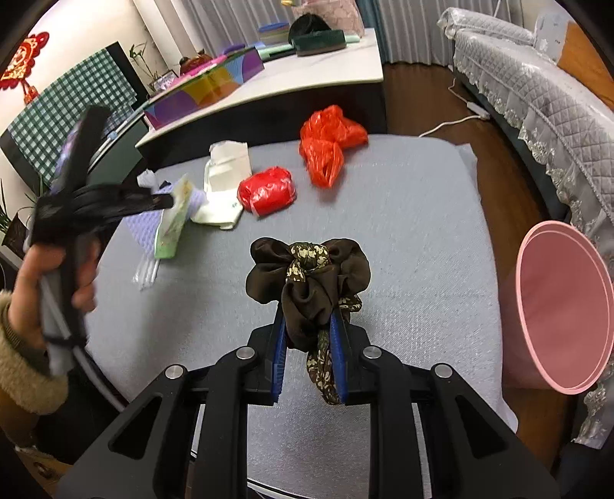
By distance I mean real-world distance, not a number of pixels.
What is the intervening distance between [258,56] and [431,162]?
1.634ft

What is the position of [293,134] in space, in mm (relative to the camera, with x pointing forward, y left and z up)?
(364, 23, 198)

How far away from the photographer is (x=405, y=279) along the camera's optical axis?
20.4cm

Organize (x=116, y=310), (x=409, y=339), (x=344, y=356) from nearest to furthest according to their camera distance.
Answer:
(x=344, y=356)
(x=409, y=339)
(x=116, y=310)

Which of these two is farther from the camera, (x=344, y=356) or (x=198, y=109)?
(x=198, y=109)

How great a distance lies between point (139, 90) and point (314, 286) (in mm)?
1937

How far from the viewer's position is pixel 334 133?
27.9 centimetres

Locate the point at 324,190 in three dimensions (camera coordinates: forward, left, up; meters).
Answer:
(0.292, -0.022, 0.078)

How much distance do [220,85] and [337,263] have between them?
1.449 feet

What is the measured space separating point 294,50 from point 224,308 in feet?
2.353

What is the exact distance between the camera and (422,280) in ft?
0.652

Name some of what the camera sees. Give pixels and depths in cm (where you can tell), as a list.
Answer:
- mat (403,230): 23.1 cm
- pink bin (560,319)
- white cable (462,120)
- dark brown scrunchie (307,276): 11.0 cm

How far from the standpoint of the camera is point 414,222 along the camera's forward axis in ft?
0.766

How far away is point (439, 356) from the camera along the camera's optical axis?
0.159 meters

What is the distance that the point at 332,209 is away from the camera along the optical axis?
272mm

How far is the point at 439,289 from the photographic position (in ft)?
0.619

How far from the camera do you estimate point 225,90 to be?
36.5 cm
